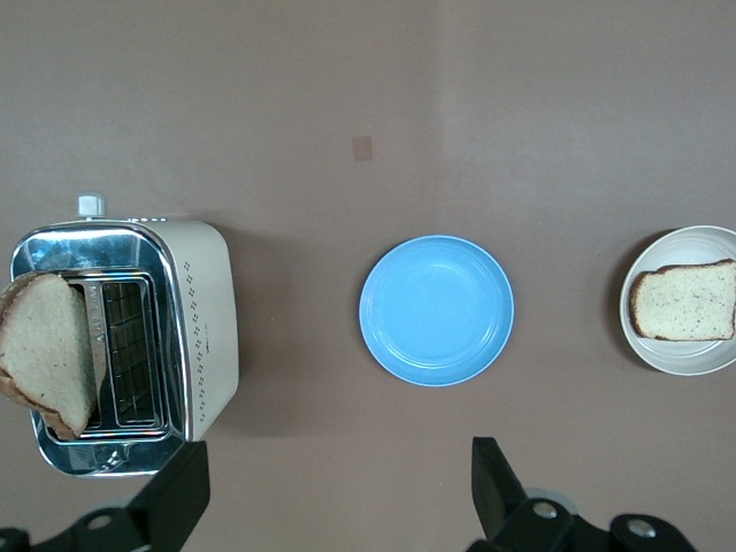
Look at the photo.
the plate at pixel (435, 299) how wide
20.0cm.
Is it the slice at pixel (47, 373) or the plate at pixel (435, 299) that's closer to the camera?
The slice.
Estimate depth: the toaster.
40.3cm.
